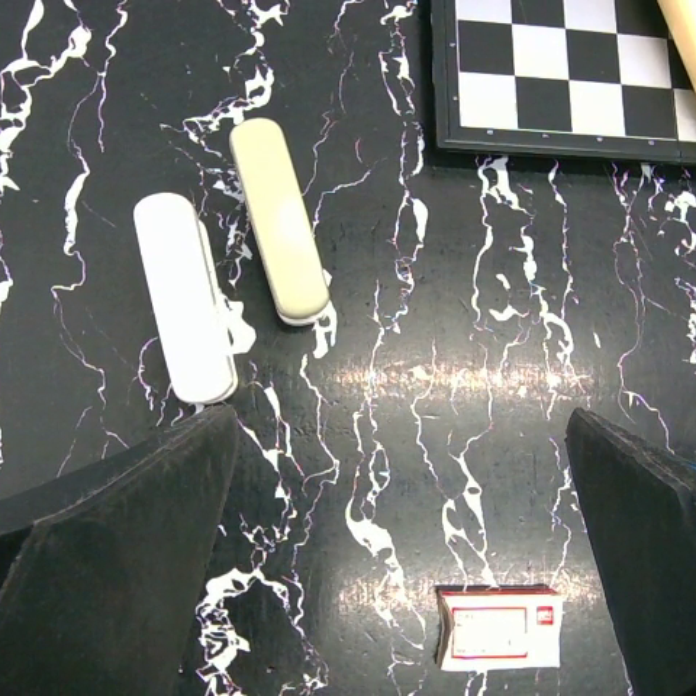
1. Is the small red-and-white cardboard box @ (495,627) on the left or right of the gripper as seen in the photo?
right
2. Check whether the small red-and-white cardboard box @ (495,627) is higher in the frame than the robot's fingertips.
no
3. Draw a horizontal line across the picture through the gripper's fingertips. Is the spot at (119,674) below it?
yes
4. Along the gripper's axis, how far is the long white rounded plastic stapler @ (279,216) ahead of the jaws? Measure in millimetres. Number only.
156
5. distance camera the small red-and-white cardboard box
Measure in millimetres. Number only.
309
